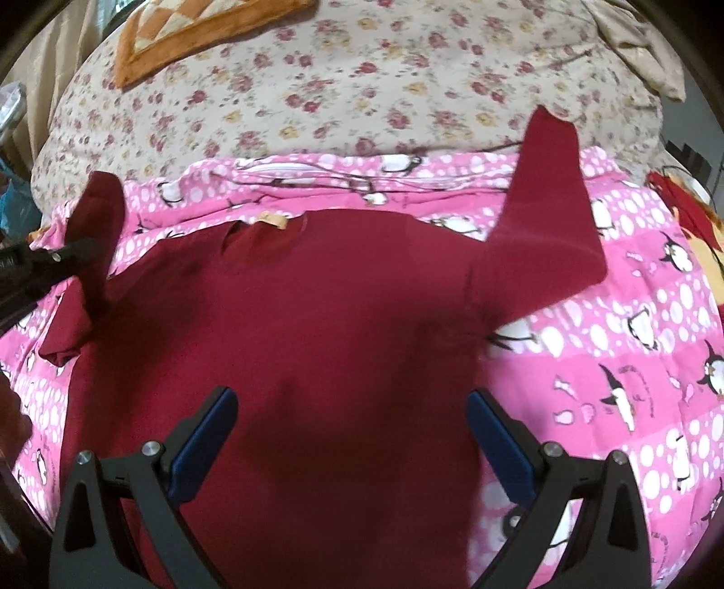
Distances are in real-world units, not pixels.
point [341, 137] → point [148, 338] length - 303 mm
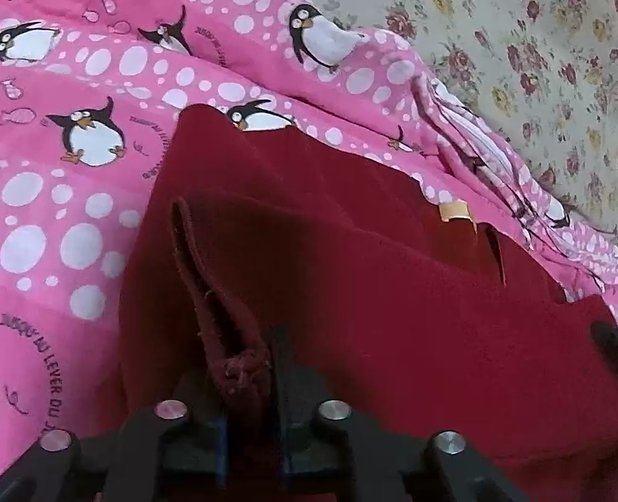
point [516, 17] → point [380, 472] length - 413 mm
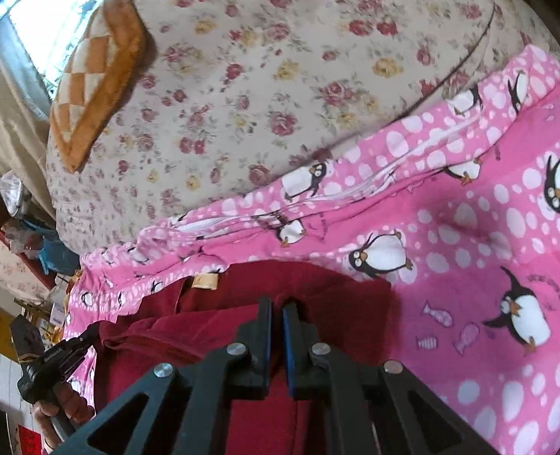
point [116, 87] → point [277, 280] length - 365 mm
